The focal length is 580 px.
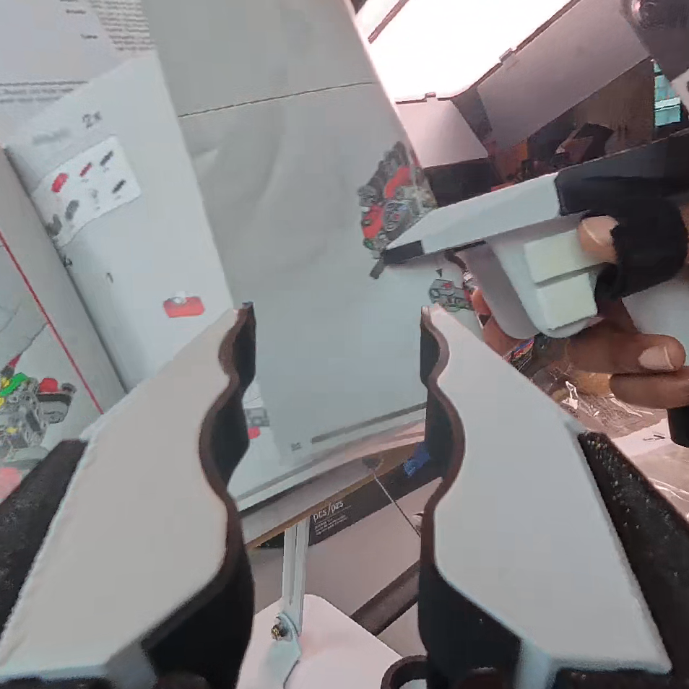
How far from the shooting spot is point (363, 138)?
0.230m

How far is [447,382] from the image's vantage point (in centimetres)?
10.7

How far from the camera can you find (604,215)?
20.6cm

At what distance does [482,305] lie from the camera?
0.287 m

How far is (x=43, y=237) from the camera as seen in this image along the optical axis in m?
0.248

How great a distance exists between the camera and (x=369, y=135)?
9.09 inches

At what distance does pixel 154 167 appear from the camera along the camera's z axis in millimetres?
278

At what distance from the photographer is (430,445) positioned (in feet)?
0.353

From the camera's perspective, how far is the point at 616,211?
0.202 metres
